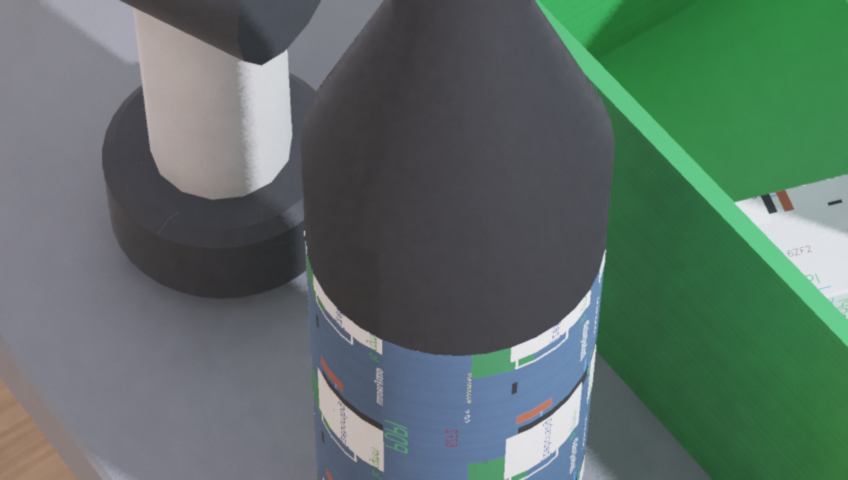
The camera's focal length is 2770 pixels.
Determine whether the surface at x=380, y=385 is positioned at a distance of less than 40 cm from the camera.
A. Yes
B. No
-> B. No
I want to know how far the surface at x=481, y=474 is from the camera.
A. 72 cm
B. 49 cm
-> A. 72 cm
Does the camera see the surface at x=682, y=183 from a shorter distance than the surface at x=119, y=113?
A. No
B. Yes
-> B. Yes
Depth estimate for the surface at x=478, y=321, please.
A. 66 cm
B. 34 cm
-> A. 66 cm
